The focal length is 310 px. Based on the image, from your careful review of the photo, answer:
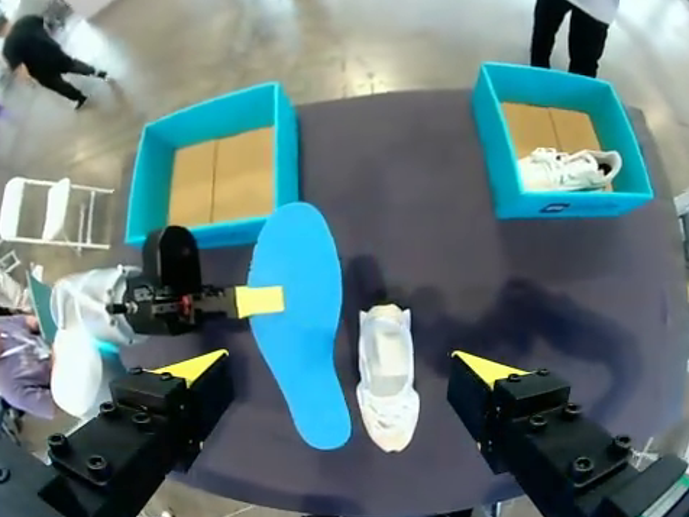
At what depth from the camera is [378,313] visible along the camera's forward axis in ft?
1.56

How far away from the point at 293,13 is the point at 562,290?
242.4cm

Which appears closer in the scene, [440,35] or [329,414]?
[329,414]

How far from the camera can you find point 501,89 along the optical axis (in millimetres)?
546

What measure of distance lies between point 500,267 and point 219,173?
0.67 m

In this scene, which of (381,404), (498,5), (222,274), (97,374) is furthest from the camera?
(498,5)

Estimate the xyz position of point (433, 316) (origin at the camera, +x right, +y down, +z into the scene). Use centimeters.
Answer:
(17.0, 11.2, 56.2)

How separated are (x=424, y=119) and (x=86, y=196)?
101.64 inches

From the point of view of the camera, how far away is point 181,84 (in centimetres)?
179.5

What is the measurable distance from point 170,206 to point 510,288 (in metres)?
0.82

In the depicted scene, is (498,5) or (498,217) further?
(498,5)

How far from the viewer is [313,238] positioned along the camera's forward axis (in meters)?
0.27

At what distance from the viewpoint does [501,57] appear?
1.45m

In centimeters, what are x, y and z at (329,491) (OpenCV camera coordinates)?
(-3.2, 51.8, 53.1)

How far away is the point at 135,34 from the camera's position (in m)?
2.13

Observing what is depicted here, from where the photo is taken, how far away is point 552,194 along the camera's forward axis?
0.42 meters

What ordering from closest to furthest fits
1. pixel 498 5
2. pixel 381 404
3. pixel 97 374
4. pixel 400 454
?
pixel 97 374 → pixel 381 404 → pixel 400 454 → pixel 498 5

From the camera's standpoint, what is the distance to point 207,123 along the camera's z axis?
626mm

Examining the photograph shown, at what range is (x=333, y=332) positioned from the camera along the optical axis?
265mm

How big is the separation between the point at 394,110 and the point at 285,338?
0.58 meters

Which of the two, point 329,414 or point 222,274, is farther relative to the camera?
point 222,274

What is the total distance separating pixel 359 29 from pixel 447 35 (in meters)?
0.59

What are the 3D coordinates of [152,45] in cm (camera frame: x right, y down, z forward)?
(-188.8, -206.6, 199.7)
